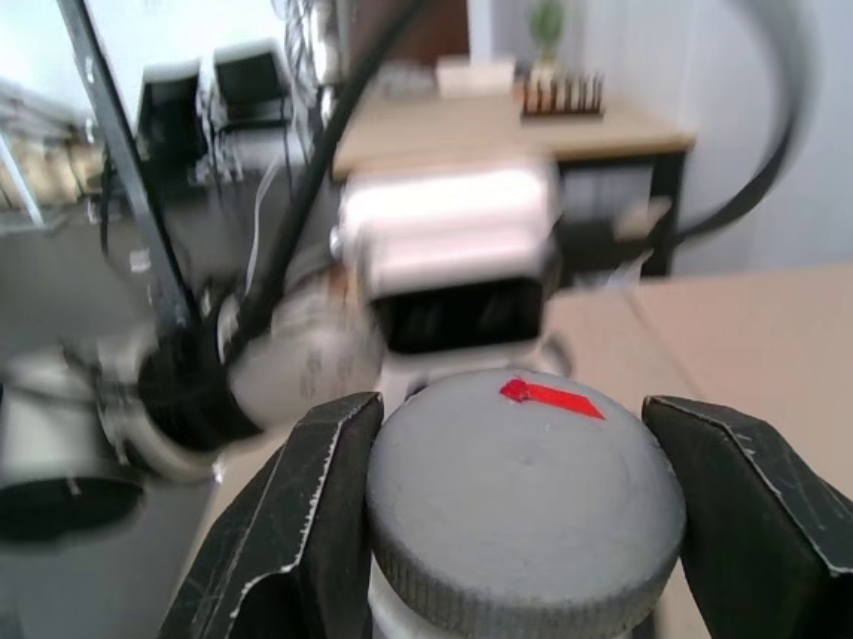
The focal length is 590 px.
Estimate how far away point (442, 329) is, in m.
0.149
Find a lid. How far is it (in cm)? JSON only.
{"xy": [518, 501], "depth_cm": 8.3}
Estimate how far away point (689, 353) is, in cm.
56.5
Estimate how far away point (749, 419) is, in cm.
8.1
